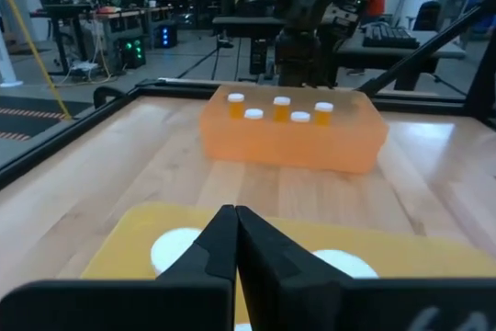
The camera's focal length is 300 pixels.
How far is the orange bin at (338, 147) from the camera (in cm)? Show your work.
True size: about 24.0 cm
Edge pixels: (200, 116), (386, 135)
Size in the image = sqrt((386 - 200)^2 + (135 - 116)^2) = 187 px
Distance = focal length * true size / size in the image = 300 * 24.0 / 187 = 38.5 cm
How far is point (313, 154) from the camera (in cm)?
40.3
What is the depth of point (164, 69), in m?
4.289
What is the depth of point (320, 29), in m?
0.451
